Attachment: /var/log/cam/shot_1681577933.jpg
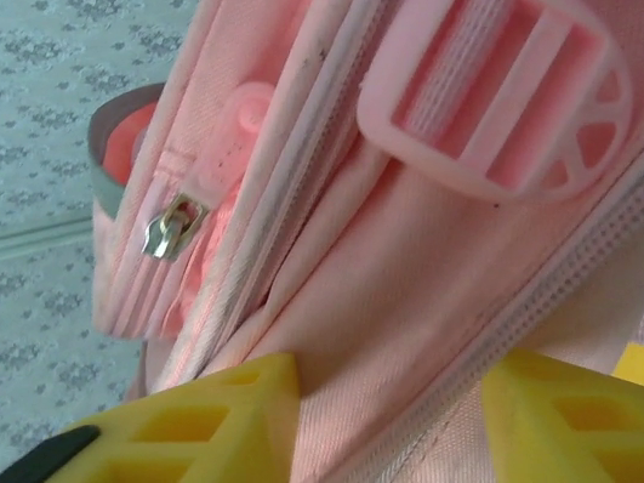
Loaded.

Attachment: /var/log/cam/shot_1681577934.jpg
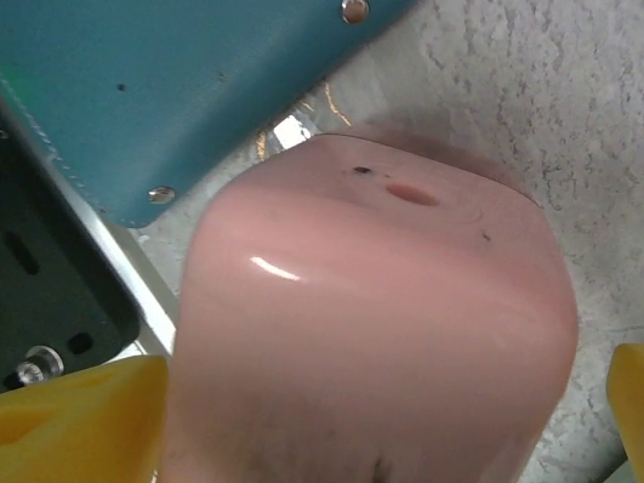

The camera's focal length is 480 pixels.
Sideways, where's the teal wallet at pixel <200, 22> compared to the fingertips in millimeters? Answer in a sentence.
The left-right offset of the teal wallet at pixel <200, 22> with respect to the end effector is 44 mm to the left.

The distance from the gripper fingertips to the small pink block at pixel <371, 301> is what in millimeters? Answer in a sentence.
The distance separating the small pink block at pixel <371, 301> from the fingertips is 43 mm.

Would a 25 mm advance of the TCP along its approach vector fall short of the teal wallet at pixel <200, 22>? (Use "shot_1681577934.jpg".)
yes

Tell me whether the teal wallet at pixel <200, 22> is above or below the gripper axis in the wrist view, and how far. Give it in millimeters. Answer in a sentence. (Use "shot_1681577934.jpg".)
The TCP, moving up or down in the tool frame to center on the teal wallet at pixel <200, 22>, needs to go 61 mm up.

